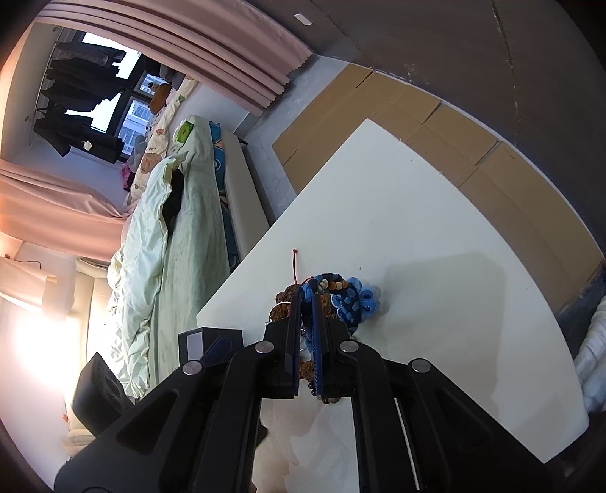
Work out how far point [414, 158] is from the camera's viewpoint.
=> About 0.181 metres from the camera.
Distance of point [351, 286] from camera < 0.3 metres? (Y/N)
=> Y
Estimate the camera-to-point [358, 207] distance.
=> Estimated at 0.217 metres.
